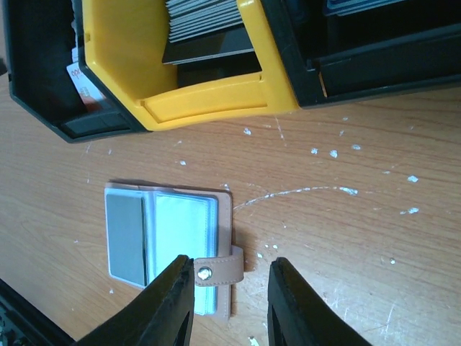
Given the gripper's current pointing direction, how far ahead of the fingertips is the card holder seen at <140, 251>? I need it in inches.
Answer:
approximately 5.1 inches
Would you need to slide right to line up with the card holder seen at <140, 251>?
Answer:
no
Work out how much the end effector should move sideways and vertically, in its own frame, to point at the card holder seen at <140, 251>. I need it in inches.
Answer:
left by 3.5 inches and down by 4.6 inches
